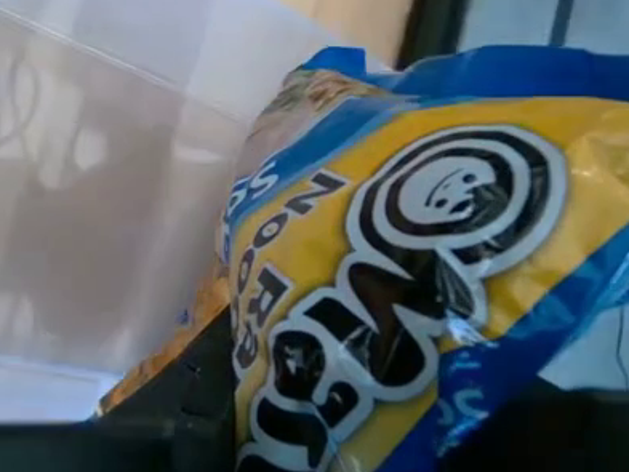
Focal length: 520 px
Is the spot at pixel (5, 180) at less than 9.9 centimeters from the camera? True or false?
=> false
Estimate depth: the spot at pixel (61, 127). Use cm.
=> approx. 17.7 centimeters
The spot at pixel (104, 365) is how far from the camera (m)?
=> approx. 0.190 meters
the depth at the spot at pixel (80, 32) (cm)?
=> approx. 17.8 centimeters
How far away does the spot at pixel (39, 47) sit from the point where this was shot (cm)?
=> approx. 17.1 centimeters
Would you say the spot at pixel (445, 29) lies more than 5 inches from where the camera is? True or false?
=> true
